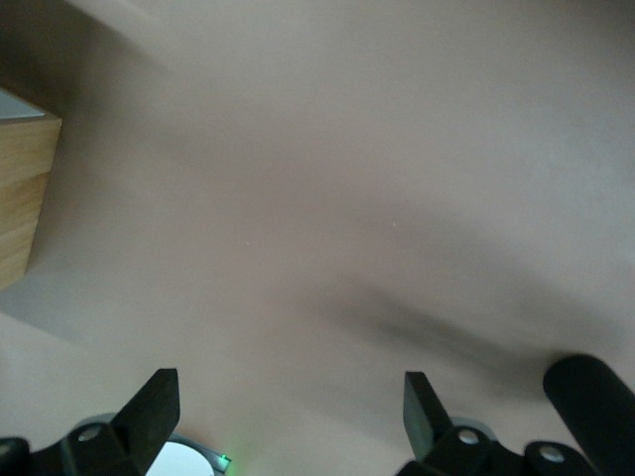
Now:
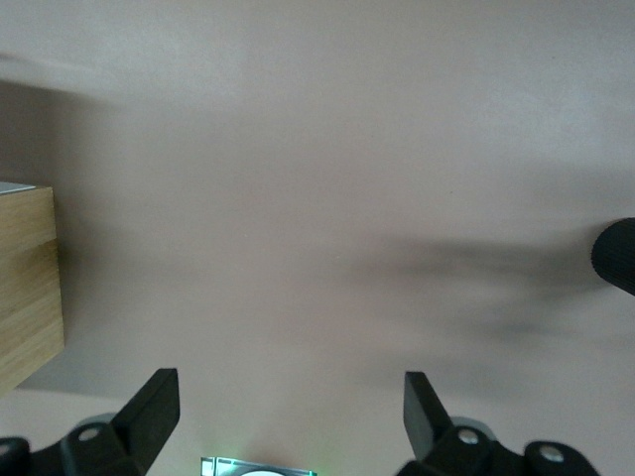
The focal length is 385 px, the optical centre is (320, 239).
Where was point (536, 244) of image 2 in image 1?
[505, 347]
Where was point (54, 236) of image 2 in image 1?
[48, 169]
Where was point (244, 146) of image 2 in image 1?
[280, 160]
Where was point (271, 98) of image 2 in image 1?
[325, 126]
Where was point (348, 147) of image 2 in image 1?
[380, 202]
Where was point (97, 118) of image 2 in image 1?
[136, 70]
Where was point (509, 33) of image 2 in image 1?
[573, 162]
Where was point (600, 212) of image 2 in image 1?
[571, 342]
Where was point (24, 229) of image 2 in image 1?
[20, 160]
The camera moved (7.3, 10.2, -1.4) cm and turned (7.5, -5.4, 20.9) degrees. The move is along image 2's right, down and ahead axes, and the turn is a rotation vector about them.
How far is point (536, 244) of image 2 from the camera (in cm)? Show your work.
Same point in image 1: (505, 347)
Lens distortion: small
Corrected for the turn = (505, 347) rotated by (-7.5, 5.4, -20.9) degrees = (598, 322)
Shift in y = 322 − 244 = 78 px
Pixels from centre = 322 − 239 = 83 px
Depth = (focal length × move down − pixels from centre × move ahead) ÷ shift = (385 × 10.2 − 83 × (-1.4)) ÷ 78 = (3927 − (-116.2)) ÷ 78 = 4043.2 ÷ 78 = 51.8 cm
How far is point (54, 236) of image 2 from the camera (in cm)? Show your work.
Same point in image 1: (48, 169)
Lens distortion: small
Corrected for the turn = (48, 169) rotated by (-7.5, 5.4, -20.9) degrees = (101, 311)
Shift in y = 311 − 236 = 75 px
Pixels from centre = 311 − 239 = 72 px
Depth = (focal length × move down − pixels from centre × move ahead) ÷ shift = (385 × 10.2 − 72 × (-1.4)) ÷ 75 = (3927 − (-100.8)) ÷ 75 = 4027.8 ÷ 75 = 53.7 cm
